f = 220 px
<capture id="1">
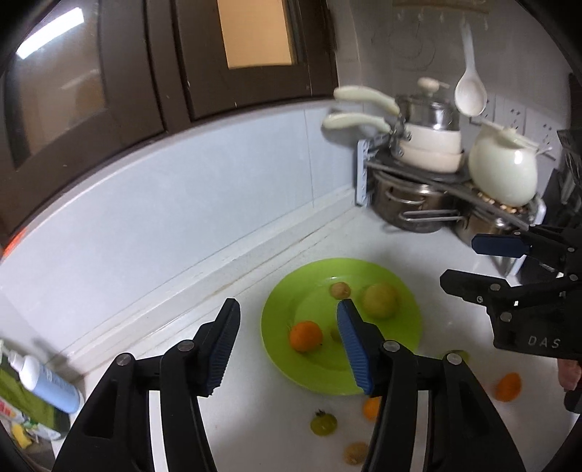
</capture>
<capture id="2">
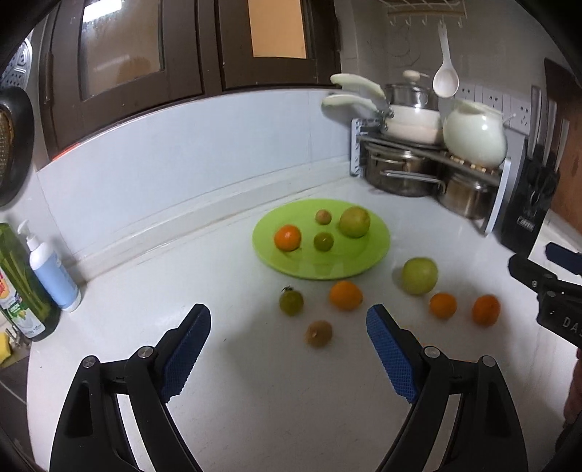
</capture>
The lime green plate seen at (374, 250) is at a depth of 30.9 cm.
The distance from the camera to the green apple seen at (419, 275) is 23.0 cm.
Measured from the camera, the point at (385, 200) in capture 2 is 46.9 cm away.
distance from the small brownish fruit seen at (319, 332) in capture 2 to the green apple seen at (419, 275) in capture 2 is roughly 13.6 cm
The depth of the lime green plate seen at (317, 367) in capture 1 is 23.5 cm.
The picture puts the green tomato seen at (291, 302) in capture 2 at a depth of 23.9 cm.
